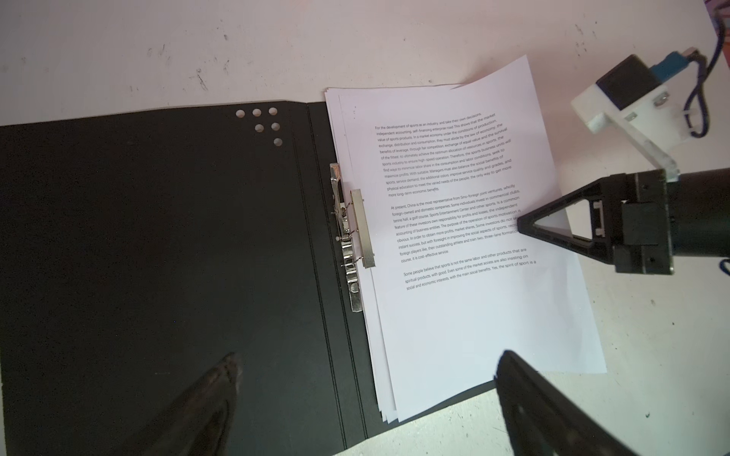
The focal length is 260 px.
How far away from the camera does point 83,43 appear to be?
232 millimetres

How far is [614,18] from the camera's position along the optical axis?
39.0 centimetres

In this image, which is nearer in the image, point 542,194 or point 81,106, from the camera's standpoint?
point 81,106

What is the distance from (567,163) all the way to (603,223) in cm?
13.9

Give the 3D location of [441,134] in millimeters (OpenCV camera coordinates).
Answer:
(86, -96, 293)

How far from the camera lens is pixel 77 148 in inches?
8.53

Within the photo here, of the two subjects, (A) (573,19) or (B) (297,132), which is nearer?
(B) (297,132)

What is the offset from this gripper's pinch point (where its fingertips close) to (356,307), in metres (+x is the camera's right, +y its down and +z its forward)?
(-0.010, 0.024, 0.150)

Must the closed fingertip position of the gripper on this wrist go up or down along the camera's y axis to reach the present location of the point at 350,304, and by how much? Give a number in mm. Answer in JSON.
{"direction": "down", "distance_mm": 21}

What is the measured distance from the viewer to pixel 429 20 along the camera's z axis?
0.317 m

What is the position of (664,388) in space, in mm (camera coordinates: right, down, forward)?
(356, 185, 304)

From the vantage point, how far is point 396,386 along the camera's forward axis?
241 mm

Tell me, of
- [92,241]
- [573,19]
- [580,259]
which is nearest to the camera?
[92,241]

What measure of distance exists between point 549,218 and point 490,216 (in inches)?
2.15

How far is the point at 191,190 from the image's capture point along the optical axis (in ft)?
0.750

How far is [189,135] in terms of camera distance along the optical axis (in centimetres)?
23.5

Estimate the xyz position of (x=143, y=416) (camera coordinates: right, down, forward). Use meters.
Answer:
(-0.175, 0.141, 0.199)

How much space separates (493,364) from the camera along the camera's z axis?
0.265 m

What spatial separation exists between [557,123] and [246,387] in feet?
1.471

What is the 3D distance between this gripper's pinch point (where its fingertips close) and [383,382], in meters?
0.172

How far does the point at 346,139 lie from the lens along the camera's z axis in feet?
0.876

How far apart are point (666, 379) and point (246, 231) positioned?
0.505 meters

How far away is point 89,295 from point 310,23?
31.6 cm

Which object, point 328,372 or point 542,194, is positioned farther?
point 542,194

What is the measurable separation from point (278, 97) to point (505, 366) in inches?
10.96

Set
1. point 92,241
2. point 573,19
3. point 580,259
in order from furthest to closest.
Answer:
point 573,19 → point 580,259 → point 92,241

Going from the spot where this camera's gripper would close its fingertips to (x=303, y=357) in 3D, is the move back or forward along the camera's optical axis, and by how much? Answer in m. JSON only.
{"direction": "forward", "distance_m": 0.134}
